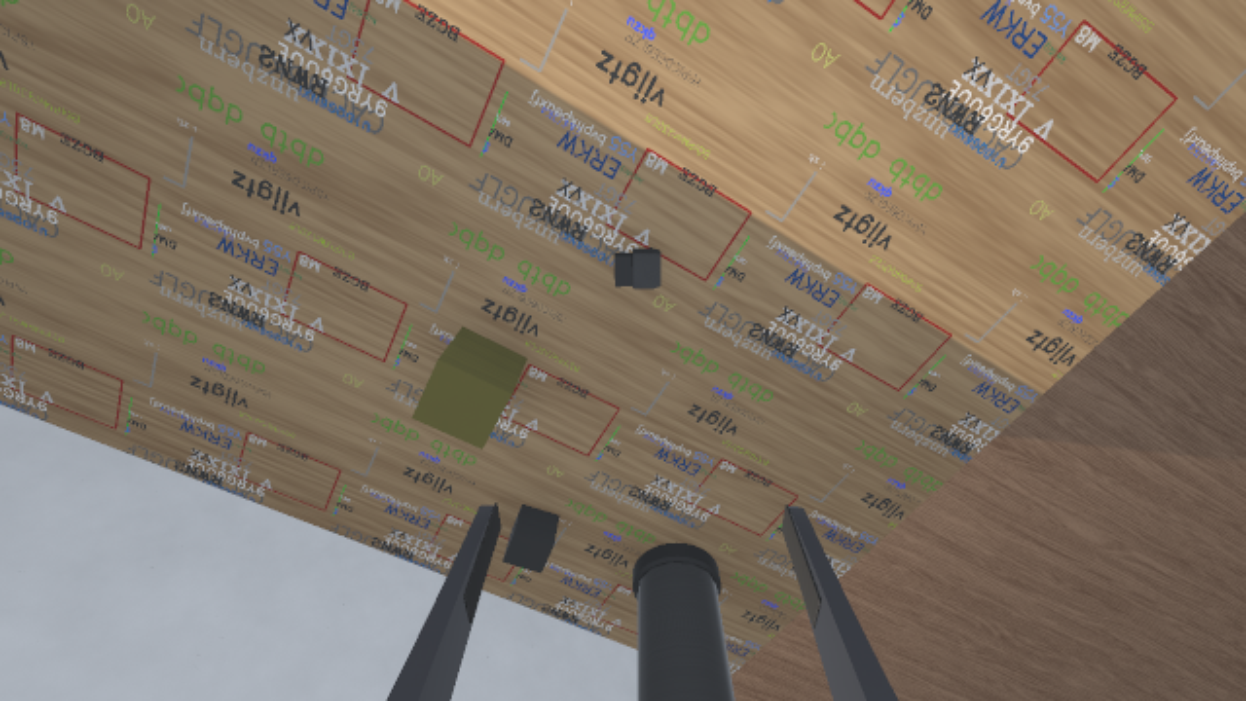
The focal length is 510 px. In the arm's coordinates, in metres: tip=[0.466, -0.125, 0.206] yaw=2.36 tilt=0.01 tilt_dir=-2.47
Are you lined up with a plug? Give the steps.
Plug: pixel (637, 269)
Where the gripper would land: (638, 260)
Error right in the image: about -0.001 m
Error up in the image: about -0.006 m
Image right, in the arm's axes = (cos(yaw), sin(yaw)) = (cos(2.36), sin(2.36)) = (-0.710, 0.704)
Image up, in the arm's axes = (-sin(yaw), cos(yaw)) = (-0.704, -0.710)
Move = error right * image right + error up * image up = -0.001 * (-0.710, 0.704) + (-0.006) * (-0.704, -0.710) = (0.005, 0.004) m
New position = tip + move = (0.466, -0.125) + (0.005, 0.004) = (0.471, -0.121) m
Length of the move = sqrt(0.005^2 + 0.004^2) = 0.006 m
Lined up (within 0.02 m)? 0.006 < 0.02, so yes
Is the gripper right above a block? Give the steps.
Block: pixel (470, 388)
Where the gripper would land: (638, 260)
Error right in the image: about -0.123 m
Error up in the image: about -0.083 m
Image right, in the arm's axes = (cos(yaw), sin(yaw)) = (cos(2.36), sin(2.36)) = (-0.710, 0.704)
Image up, in the arm's axes = (-sin(yaw), cos(yaw)) = (-0.704, -0.710)
Move = error right * image right + error up * image up = -0.123 * (-0.710, 0.704) + (-0.083) * (-0.704, -0.710) = (0.146, -0.028) m
New position = tip + move = (0.466, -0.125) + (0.146, -0.028) = (0.612, -0.153) m
Length of the move = sqrt(0.146^2 + (-0.028)^2) = 0.149 m
Lined up (within 0.02 m)? 0.149 >= 0.02, so no
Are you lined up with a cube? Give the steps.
Cube: pixel (532, 538)
Where the gripper would land: (638, 260)
Error right in the image: about -0.099 m
Error up in the image: about -0.254 m
Image right, in the arm's axes = (cos(yaw), sin(yaw)) = (cos(2.36), sin(2.36)) = (-0.710, 0.704)
Image up, in the arm's axes = (-sin(yaw), cos(yaw)) = (-0.704, -0.710)
Move = error right * image right + error up * image up = -0.099 * (-0.710, 0.704) + (-0.254) * (-0.704, -0.710) = (0.249, 0.111) m
New position = tip + move = (0.466, -0.125) + (0.249, 0.111) = (0.715, -0.014) m
Length of the move = sqrt(0.249^2 + 0.111^2) = 0.273 m
Lined up (within 0.02 m)? 0.273 >= 0.02, so no
